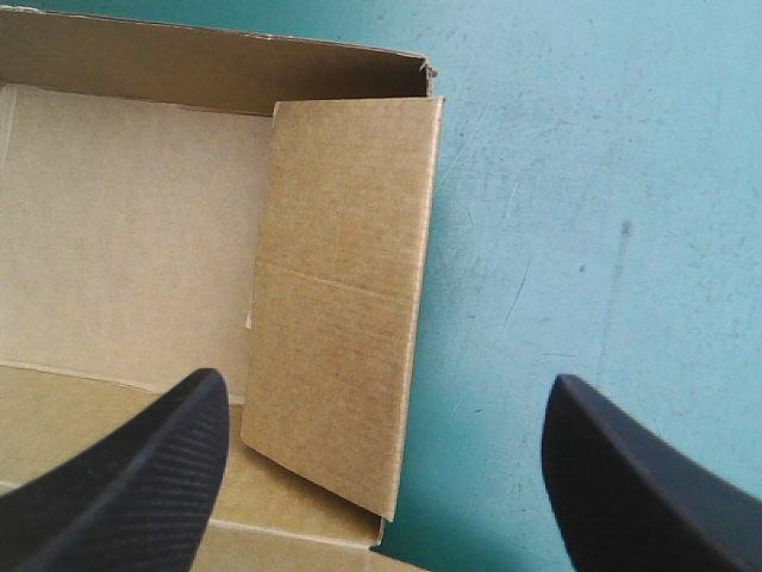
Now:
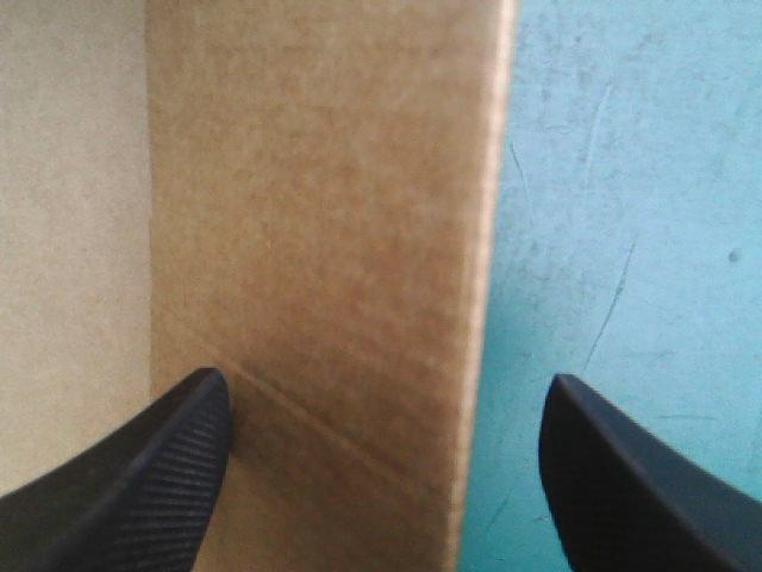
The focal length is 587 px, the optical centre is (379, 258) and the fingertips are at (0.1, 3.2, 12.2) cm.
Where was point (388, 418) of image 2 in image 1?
[391, 276]
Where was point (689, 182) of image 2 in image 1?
[558, 230]
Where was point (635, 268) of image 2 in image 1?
[530, 273]
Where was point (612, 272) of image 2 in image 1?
[518, 274]
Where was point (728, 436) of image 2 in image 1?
[582, 367]
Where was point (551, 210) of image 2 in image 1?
[487, 241]
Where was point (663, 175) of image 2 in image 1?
[544, 226]
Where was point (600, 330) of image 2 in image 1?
[512, 305]
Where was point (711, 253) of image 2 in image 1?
[570, 267]
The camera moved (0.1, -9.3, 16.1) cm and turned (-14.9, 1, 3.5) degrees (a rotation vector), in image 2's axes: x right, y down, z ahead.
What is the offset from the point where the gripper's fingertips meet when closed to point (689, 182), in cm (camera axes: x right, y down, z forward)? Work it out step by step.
In image 1: (558, 230)
Lens distortion: small
Without the rotation = (558, 230) rotated by (14.9, -1, -3.5) degrees = (549, 61)
Disparity in x = 549 - 689 = -140 px
Pixels from centre = 549 - 379 = 170 px
Depth = (focal length · move right - pixels from centre · move ahead) / disparity = (587 · 0.1 - 170 · 16.1) / (-140) = (58.7 - 2737) / (-140) = -2678.3 / (-140) = 19.1 cm
Right of the camera = (x - centre x) · depth / focal length = (689 - 379) · 19.1 / 587 = 10.1 cm
Down from the camera = (y - centre y) · depth / focal length = (182 - 258) · 19.1 / 587 = -2.5 cm
Offset = (right, down, depth) - fingertips = (10.1, -2.5, 19.1) - (0.1, 3.2, 12.2) = (10.0, -5.7, 6.9) cm
If I closed now, would that point be between the fingertips? no
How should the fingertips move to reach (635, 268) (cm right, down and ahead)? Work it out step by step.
In image 1: (530, 273)
Lens distortion: small
Without the rotation = (530, 273) rotated by (14.9, -1, -3.5) degrees = (519, 109)
Disparity in y = 109 - 268 = -159 px
Pixels from centre = 109 - 258 = -149 px
Depth = (focal length · move down - pixels from centre · move ahead) / disparity = (587 · (-9.3) - (-149) · 16.1) / (-159) = (-5459.1 - (-2398.9)) / (-159) = -3060.2 / (-159) = 19.2 cm
Right of the camera = (x - centre x) · depth / focal length = (635 - 379) · 19.2 / 587 = 8.4 cm
Down from the camera = (y - centre y) · depth / focal length = (268 - 258) · 19.2 / 587 = 0.3 cm
Offset = (right, down, depth) - fingertips = (8.4, 0.3, 19.2) - (0.1, 3.2, 12.2) = (8.3, -2.9, 7.0) cm
If I closed now, would that point be between the fingertips? no
